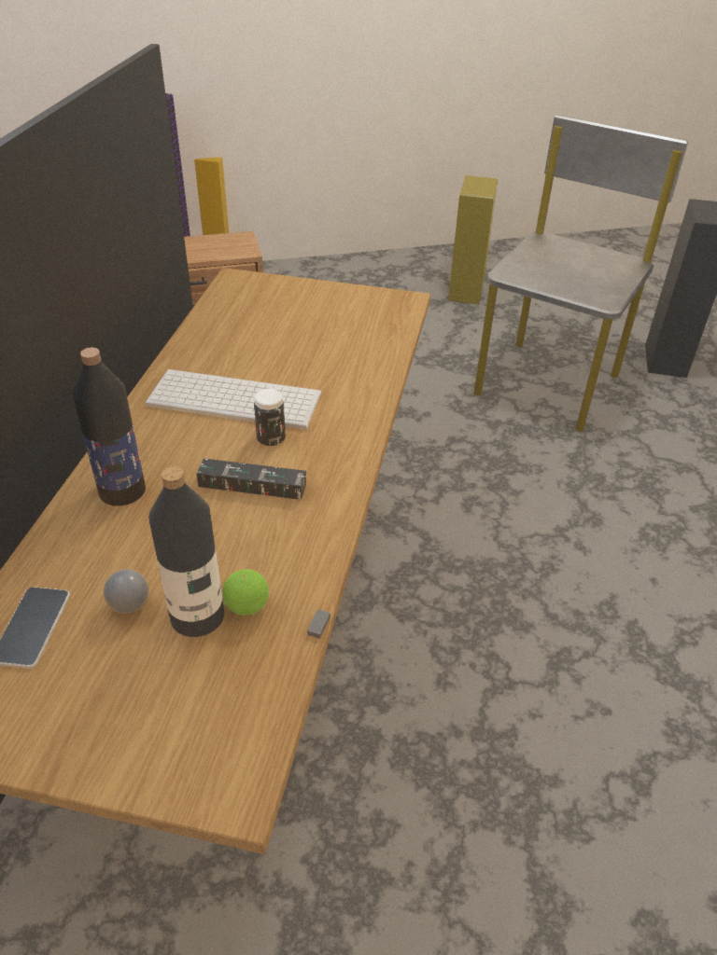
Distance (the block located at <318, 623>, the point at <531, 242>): 1.91 m
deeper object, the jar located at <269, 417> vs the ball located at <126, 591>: the jar
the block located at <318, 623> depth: 1.30 m
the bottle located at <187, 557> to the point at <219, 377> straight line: 0.73 m
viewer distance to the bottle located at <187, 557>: 1.17 m
